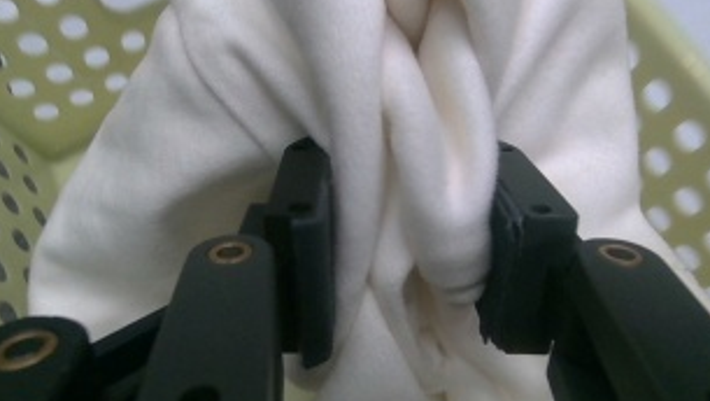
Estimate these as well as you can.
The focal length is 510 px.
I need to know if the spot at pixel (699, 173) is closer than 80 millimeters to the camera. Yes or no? No.
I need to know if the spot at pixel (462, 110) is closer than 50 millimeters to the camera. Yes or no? No.
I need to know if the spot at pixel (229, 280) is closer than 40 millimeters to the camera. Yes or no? No.
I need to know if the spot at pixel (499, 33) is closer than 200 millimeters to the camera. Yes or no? Yes.
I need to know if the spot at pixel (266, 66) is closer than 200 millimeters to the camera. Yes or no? Yes.
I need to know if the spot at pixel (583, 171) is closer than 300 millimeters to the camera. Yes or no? Yes.
